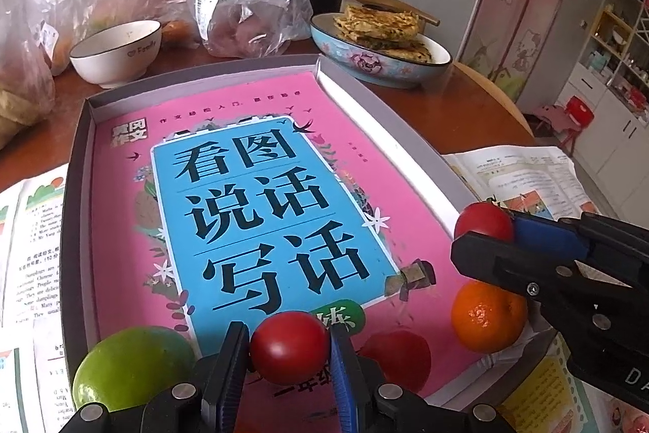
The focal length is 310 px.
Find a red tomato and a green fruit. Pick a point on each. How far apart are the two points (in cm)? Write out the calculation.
Red tomato: pixel (290, 346), depth ≈ 10.6 cm
Green fruit: pixel (135, 363), depth ≈ 9.0 cm
Gap across the image ≈ 5.1 cm
Depth gap = 10.6 − 9.0 = 1.6 cm
Straight-line distance = √(gap across the image² + depth gap²) = √(5.1² + 1.6²) = 5.3 cm
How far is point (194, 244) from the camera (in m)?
0.17
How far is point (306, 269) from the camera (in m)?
0.17
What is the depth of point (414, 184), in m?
0.21
